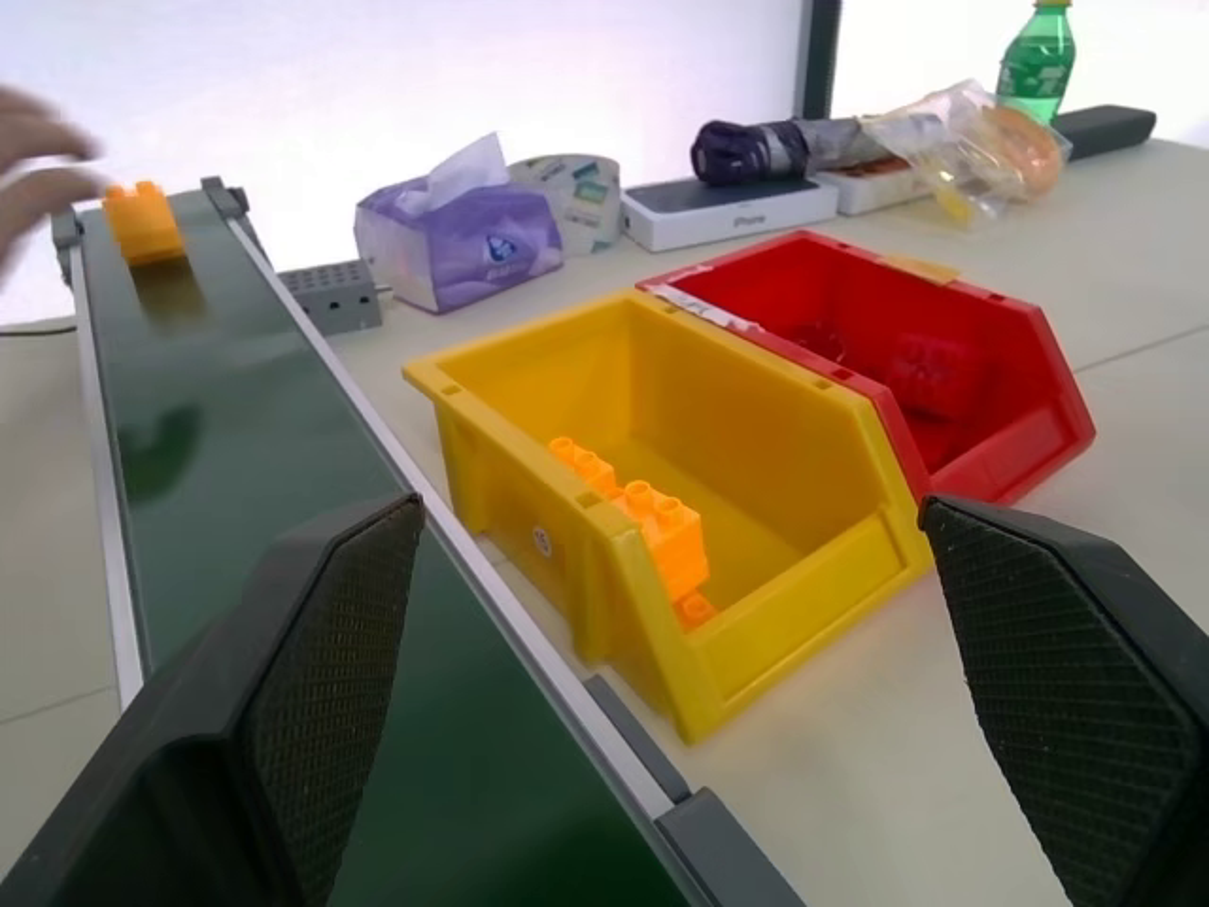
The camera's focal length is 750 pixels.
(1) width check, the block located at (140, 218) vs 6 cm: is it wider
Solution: No.
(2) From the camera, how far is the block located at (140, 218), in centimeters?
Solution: Around 41.9 cm.
